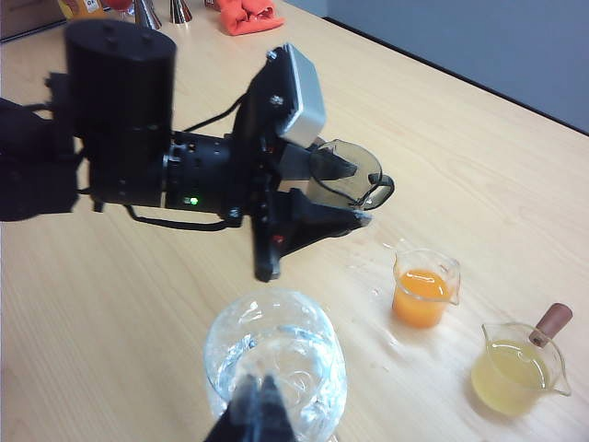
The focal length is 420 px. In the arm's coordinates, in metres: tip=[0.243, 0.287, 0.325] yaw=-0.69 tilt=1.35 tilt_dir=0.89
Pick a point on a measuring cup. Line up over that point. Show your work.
Measuring cup: at (513, 372)
Where the gripper would land: below the image
Error right in the image ≈ 0.180 m
Error up in the image ≈ 0.126 m
Image right, in the arm's axes = (cos(yaw), sin(yaw)) = (cos(-0.69), sin(-0.69)) = (0.771, -0.637)
Image up, in the arm's axes = (-sin(yaw), cos(yaw)) = (0.637, 0.771)
Move = error right × image right + error up × image up = 0.180 × (0.771, -0.637) + 0.126 × (0.637, 0.771) = (0.219, -0.018) m
Goal = tip + move = (0.243, 0.287) + (0.219, -0.018) = (0.462, 0.269) m
Distance to move = √(0.219² + (-0.018)²) = 0.220 m
Lined up already (within 0.02 m)? 0.220 ≥ 0.02, so no
